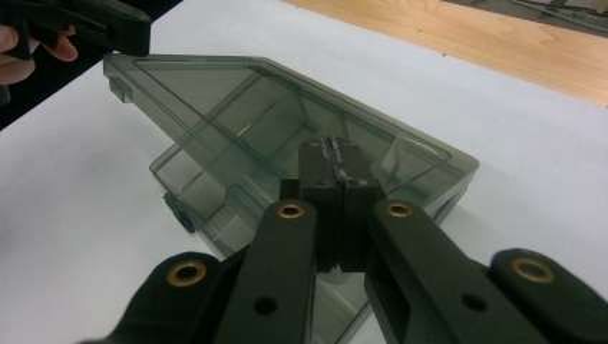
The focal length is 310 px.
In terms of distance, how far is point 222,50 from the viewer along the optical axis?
1.274ft

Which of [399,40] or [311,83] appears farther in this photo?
[399,40]

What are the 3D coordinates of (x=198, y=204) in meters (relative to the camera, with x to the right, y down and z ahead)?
(-0.079, 0.024, 0.234)

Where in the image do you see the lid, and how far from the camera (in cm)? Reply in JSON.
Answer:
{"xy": [286, 109], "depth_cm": 24.9}

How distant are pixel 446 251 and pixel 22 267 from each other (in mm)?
366

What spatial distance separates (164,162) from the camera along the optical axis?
0.837ft

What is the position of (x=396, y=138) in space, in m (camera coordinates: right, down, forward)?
(0.062, -0.022, 0.207)

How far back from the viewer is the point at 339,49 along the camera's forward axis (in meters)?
0.332

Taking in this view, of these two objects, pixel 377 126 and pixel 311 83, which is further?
pixel 311 83

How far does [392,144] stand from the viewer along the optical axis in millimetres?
207

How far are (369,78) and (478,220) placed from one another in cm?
16.2

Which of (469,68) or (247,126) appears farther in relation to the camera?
(469,68)

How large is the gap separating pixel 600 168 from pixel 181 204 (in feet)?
0.940

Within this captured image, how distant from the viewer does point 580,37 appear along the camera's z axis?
0.288 metres

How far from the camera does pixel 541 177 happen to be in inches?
8.30

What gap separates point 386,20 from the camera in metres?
0.371

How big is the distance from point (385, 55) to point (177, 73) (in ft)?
0.647

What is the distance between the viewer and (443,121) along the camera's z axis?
25.3 centimetres
